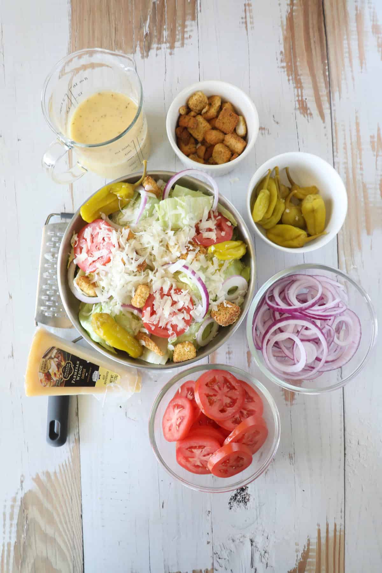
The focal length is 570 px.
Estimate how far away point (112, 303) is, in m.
0.677
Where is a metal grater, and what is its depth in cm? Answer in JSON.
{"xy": [49, 275], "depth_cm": 75.6}
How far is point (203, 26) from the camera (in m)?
0.789
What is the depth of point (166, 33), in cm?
78.7
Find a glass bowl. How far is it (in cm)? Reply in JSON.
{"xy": [210, 479], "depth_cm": 72.7}
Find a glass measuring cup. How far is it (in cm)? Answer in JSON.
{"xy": [76, 90], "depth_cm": 72.3}
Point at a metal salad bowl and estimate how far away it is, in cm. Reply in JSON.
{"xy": [122, 355], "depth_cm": 69.6}
